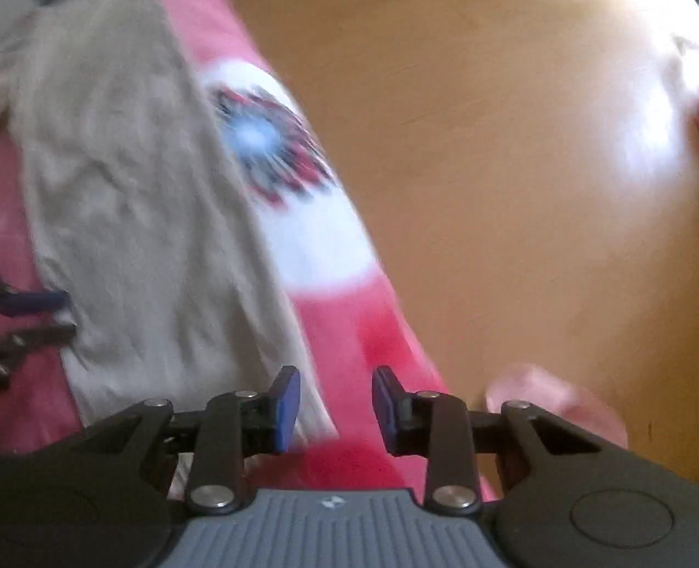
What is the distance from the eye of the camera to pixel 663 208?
0.727 meters

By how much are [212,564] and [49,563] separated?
2.4cm

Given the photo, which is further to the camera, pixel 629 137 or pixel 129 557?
pixel 629 137

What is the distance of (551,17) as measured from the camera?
1025 mm

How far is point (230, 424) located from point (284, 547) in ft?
0.135

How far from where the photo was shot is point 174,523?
0.161 feet

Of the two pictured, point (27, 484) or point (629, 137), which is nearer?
point (27, 484)

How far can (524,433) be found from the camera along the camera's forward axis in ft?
0.261

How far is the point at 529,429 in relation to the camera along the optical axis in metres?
0.081

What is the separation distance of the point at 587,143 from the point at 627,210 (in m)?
0.198

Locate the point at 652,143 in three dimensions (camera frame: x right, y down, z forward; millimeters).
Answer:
(773, -363, 787)

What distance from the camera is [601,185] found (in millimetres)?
788

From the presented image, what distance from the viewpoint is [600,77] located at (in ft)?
2.940

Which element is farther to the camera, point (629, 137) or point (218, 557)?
point (629, 137)

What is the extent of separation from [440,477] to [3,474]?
8.0 cm

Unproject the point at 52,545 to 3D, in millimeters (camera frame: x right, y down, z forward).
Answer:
(-41, 36, 37)

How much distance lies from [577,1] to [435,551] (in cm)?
167.5

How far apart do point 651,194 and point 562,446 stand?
969mm

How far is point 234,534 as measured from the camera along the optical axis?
48 millimetres

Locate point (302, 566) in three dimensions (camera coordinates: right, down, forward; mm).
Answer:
(-6, 36, 43)

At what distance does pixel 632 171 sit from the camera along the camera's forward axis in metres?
0.778
